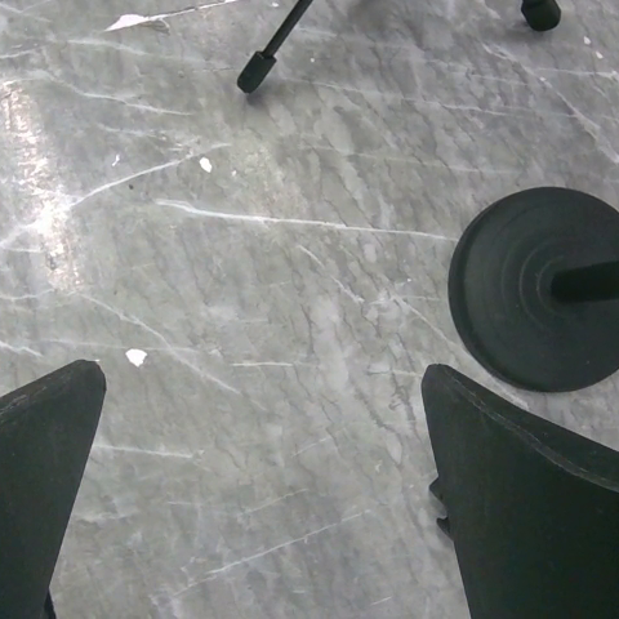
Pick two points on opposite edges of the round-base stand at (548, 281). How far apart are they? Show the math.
Real size ≈ 10.8 cm
Edge pixels: (536, 188), (563, 391)
Size in pixels = √((563 - 536)² + (391 - 188)²) = 205 px
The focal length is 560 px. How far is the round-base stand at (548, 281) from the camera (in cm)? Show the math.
Depth = focal length × real size / size in pixels = 560 × 10.8 / 205 = 29.5 cm
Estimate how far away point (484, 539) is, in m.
0.10
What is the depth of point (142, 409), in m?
0.29
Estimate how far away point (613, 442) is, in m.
0.30
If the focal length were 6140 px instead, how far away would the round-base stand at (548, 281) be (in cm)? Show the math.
Depth = focal length × real size / size in pixels = 6140 × 10.8 / 205 = 323.5 cm
